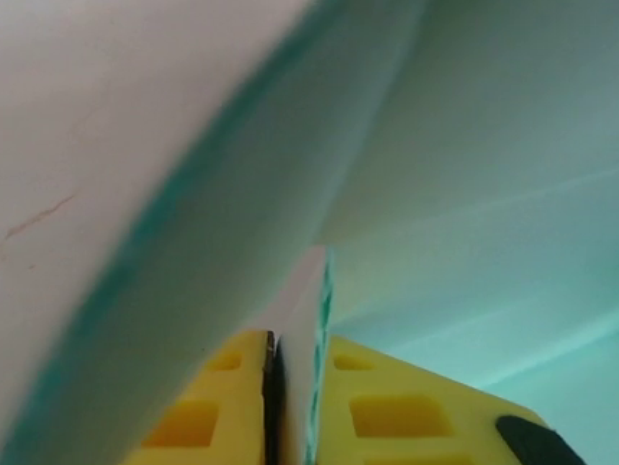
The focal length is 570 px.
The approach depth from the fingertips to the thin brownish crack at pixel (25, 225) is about 0.094 m.
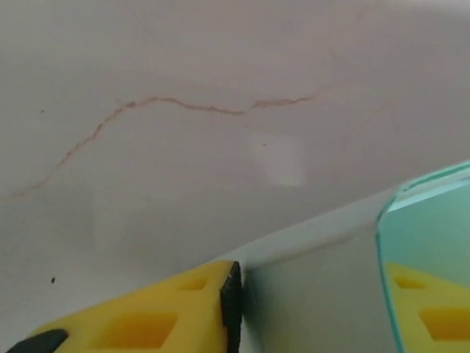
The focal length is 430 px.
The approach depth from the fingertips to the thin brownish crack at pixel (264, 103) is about 0.079 m.
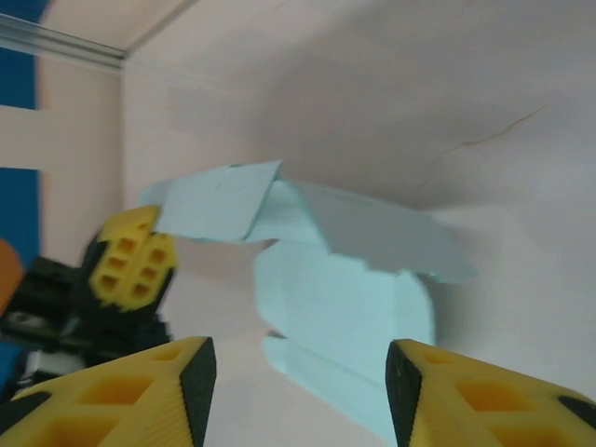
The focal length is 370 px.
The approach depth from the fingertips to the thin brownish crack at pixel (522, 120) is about 0.149 m.
